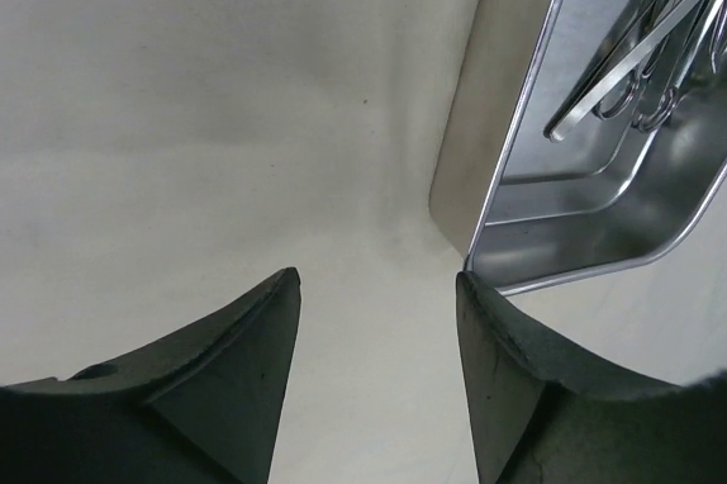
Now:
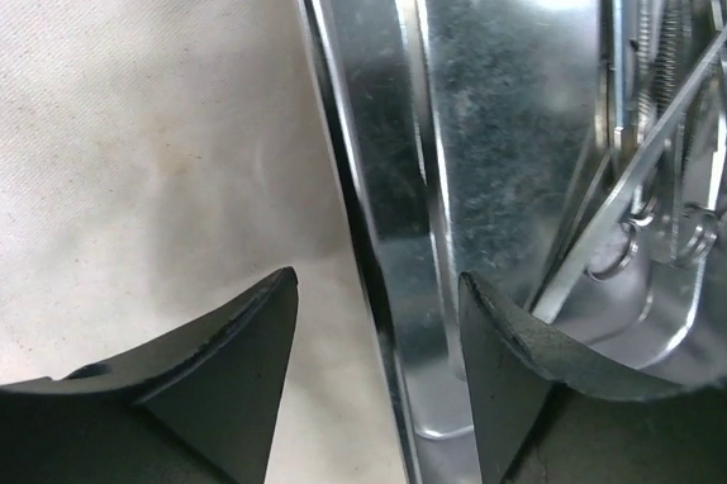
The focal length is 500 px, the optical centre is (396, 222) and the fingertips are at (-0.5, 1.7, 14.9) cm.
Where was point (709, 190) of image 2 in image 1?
[682, 72]
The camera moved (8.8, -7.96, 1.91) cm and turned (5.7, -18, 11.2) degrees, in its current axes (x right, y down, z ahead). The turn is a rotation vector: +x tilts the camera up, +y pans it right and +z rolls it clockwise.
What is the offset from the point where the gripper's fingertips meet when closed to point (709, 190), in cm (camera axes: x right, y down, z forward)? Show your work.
Match in image 1: (682, 72)
Lens distortion: small
Without the rotation = (682, 72) rotated by (-5.7, 18, -11.2) degrees = (885, 11)
Parallax in y = 11 - 190 = -179 px
Pixels from centre = 11 - 222 = -211 px
Depth = (focal length * move down - pixels from centre * move ahead) / parallax = (500 * (-7.96) - (-211) * 1.91) / (-179) = (-3980 - (-403.01)) / (-179) = -3576.99 / (-179) = 20.0 cm
Right of the camera: about 12.7 cm
Down from the camera: about -1.3 cm
From the fingertips = (right, down, depth) - fingertips = (12.7, -1.3, 20.0) - (-0.5, 1.7, 14.9) = (13.2, -3.0, 5.1) cm
Between the fingers? no
